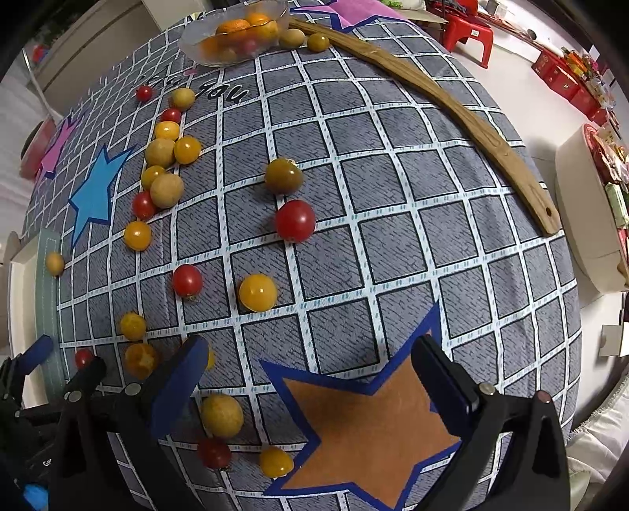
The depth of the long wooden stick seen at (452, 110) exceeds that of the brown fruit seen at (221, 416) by 3 centimeters.
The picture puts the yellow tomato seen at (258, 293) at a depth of 12 centimeters.
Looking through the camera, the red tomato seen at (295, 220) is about 12 centimeters away.
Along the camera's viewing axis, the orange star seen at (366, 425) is 12 centimeters out.
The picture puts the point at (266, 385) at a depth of 13 centimeters.
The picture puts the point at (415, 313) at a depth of 13 centimeters.
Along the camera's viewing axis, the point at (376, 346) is 12 centimeters out.
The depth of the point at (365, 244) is 13 centimeters.
